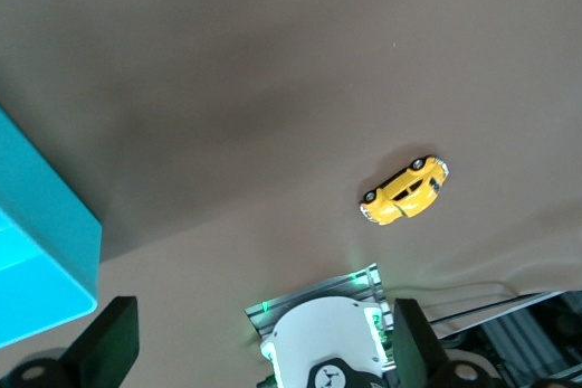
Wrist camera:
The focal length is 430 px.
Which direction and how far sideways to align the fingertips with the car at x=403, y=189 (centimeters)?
right by 13.6 cm
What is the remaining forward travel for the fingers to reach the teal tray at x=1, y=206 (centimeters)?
16.4 cm
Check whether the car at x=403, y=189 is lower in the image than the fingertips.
no
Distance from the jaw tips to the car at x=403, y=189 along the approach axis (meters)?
0.338 m
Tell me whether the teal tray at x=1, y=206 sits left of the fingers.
yes
